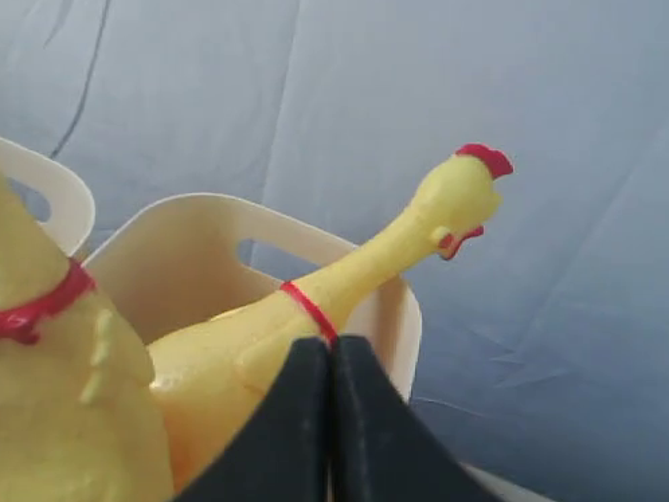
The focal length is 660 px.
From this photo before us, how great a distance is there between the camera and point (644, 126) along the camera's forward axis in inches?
16.58

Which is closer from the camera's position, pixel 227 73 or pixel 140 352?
pixel 140 352

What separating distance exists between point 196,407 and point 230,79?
27.9 cm

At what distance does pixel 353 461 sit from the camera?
80mm

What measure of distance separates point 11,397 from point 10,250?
5.6 cm

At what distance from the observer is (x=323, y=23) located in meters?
0.454

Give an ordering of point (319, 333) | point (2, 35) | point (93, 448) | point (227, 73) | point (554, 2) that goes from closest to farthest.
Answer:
point (93, 448)
point (319, 333)
point (554, 2)
point (227, 73)
point (2, 35)

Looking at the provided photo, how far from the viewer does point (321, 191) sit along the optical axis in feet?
1.802

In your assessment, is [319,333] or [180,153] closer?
[319,333]

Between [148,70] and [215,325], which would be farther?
[148,70]

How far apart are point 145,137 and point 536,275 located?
352 millimetres

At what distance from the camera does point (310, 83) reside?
48.9 centimetres

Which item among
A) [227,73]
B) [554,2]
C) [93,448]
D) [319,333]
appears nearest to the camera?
[93,448]

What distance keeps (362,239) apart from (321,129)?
107 mm

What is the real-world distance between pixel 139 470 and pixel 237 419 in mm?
75

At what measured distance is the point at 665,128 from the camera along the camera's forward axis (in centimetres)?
41.7

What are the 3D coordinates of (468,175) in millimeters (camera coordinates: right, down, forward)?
(79, -45, 392)

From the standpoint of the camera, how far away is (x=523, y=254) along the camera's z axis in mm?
516

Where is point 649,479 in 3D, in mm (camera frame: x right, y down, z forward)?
(280, 203, 611)

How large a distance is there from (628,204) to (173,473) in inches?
13.45

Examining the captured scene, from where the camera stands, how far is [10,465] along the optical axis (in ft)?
0.843

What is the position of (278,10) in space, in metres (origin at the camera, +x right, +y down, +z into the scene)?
(-0.039, -0.171, 0.460)

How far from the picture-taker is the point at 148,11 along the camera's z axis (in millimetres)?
499
